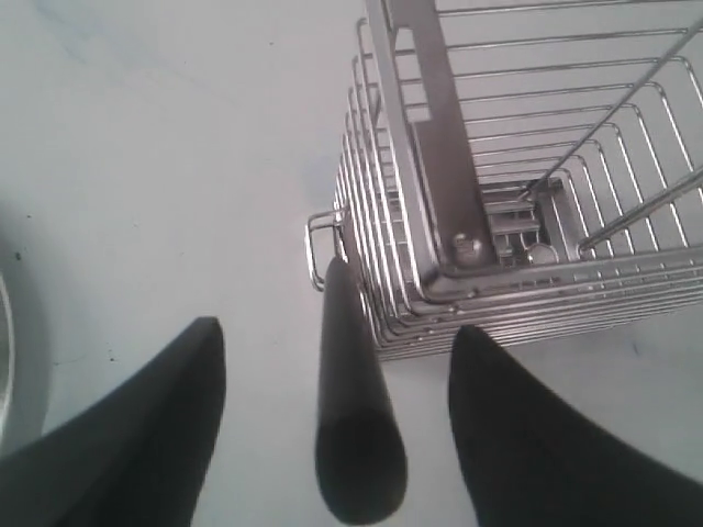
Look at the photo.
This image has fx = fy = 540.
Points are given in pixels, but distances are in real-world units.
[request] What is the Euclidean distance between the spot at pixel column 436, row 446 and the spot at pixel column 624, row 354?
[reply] 12.8 centimeters
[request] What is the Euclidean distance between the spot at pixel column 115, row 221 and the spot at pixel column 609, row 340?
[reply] 30.2 centimeters
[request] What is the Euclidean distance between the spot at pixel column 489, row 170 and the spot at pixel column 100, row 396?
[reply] 26.9 centimeters
